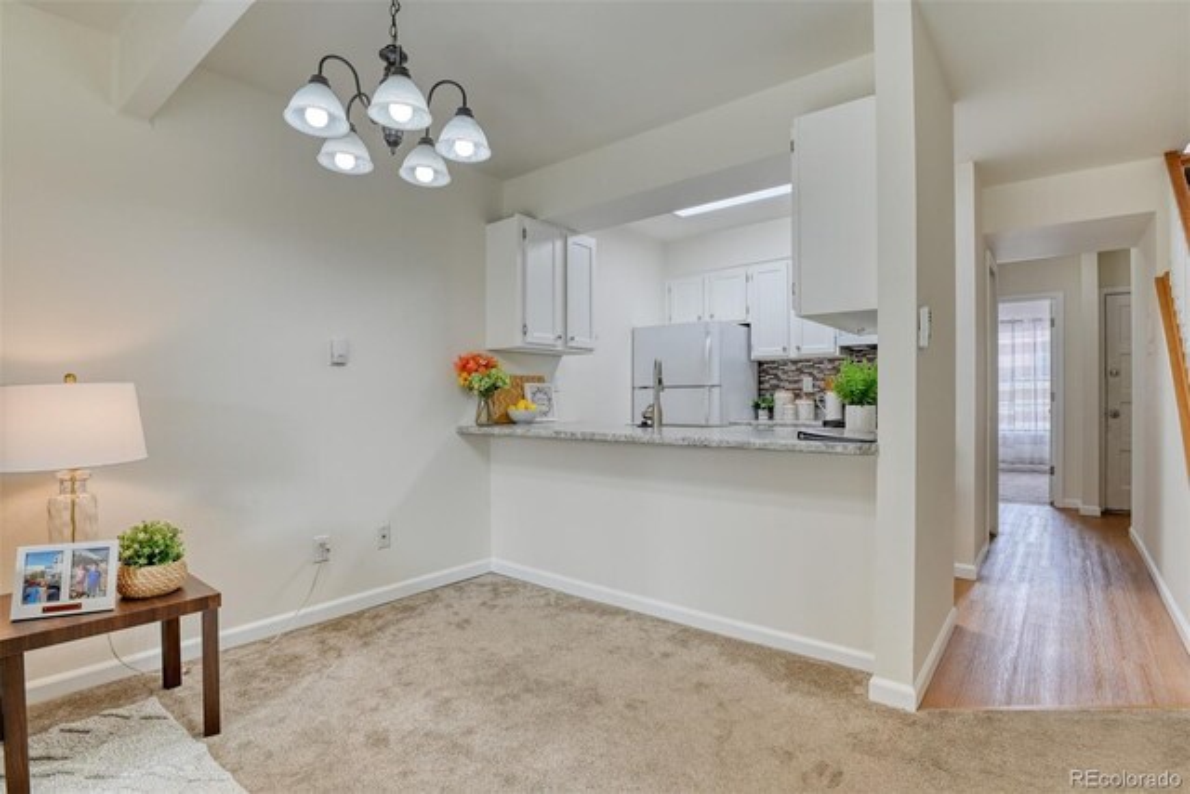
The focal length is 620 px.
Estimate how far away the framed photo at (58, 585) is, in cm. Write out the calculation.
Opposite edges: (14, 585), (117, 576)
Physical span ≈ 30.6 cm
Span in pixels = √((117 − 14)² + (585 − 576)²) = 103 px
Depth = focal length × physical span ÷ span in pixels = 620 × 30.6 ÷ 103 = 184.2 cm
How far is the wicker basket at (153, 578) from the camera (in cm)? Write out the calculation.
Opposite edges: (117, 584), (188, 575)
Physical span ≈ 22.7 cm
Span in pixels = √((188 − 117)² + (584 − 575)²) = 72 px
Depth = focal length × physical span ÷ span in pixels = 620 × 22.7 ÷ 72 = 195.5 cm
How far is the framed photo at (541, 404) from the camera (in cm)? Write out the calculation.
Opposite edges: (539, 382), (539, 421)
Physical span ≈ 26.2 cm
Span in pixels = 421 − 382 = 39 px
Depth = focal length × physical span ÷ span in pixels = 620 × 26.2 ÷ 39 = 416.5 cm
